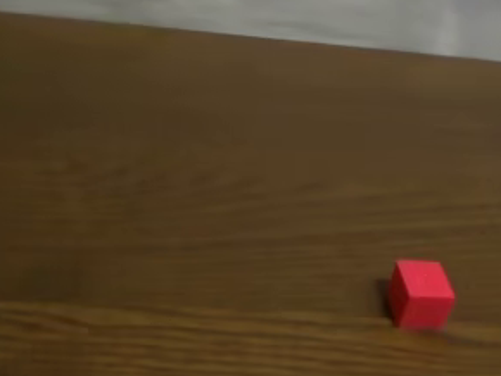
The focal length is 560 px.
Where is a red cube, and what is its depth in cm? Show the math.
Pixel: (420, 292)
Edge pixels: (420, 261), (420, 328)
Size in the image = 328 − 261 = 67 px
True size ≈ 3.6 cm
Depth = focal length × true size / size in the image = 560 × 3.6 / 67 = 30.1 cm
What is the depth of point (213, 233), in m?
0.364
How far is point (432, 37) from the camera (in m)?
0.662
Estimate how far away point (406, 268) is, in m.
0.319
